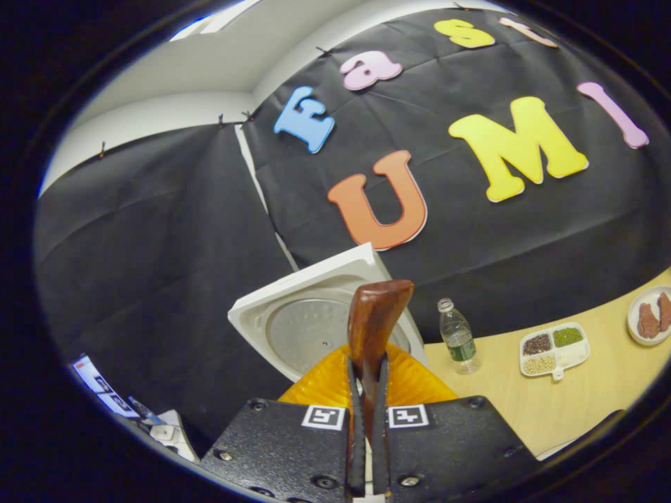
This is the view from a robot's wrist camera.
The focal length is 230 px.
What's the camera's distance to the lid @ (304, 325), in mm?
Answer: It's about 246 mm away.
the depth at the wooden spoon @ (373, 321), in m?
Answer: I'd estimate 0.09 m.
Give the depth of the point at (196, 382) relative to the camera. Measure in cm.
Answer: About 56 cm from the camera.
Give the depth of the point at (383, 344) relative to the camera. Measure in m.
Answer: That's 0.10 m.
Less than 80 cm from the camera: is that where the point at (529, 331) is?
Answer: yes
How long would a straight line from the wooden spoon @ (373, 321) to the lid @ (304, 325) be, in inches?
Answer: roughly 7 in
